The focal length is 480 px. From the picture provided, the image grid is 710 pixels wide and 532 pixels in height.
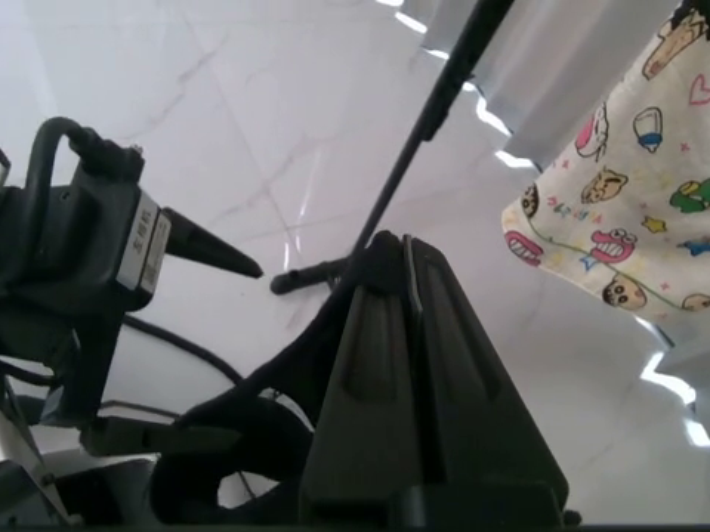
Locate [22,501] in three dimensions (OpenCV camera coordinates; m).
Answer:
(-0.266, 0.189, 0.384)

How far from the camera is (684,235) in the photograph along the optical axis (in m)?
0.47

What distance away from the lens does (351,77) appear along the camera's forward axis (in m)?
1.51

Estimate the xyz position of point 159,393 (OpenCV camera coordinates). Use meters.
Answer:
(-0.392, 0.256, 0.965)

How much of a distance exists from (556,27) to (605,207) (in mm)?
1006

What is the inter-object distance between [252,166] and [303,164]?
5.53 inches

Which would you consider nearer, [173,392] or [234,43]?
[173,392]

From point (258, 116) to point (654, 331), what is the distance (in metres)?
1.24

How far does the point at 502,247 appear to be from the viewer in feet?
4.33

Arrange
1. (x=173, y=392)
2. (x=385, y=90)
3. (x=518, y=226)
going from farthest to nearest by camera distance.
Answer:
(x=385, y=90) > (x=173, y=392) > (x=518, y=226)

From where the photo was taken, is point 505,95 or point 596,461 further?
point 505,95

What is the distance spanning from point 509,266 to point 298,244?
1.866 feet

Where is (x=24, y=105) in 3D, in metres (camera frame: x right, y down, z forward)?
(-0.813, -0.395, 1.176)

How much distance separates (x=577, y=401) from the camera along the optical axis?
1.14m

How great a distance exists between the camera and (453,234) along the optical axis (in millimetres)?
1311

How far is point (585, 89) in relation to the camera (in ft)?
4.08

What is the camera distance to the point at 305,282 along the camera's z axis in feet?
3.73

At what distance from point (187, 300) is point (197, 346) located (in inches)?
4.36

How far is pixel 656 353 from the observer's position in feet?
4.10

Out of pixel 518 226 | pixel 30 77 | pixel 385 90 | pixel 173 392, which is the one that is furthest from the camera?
pixel 385 90

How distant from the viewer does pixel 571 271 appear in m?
0.53

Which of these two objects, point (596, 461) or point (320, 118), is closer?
point (596, 461)

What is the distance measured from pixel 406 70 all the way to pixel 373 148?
1.193ft
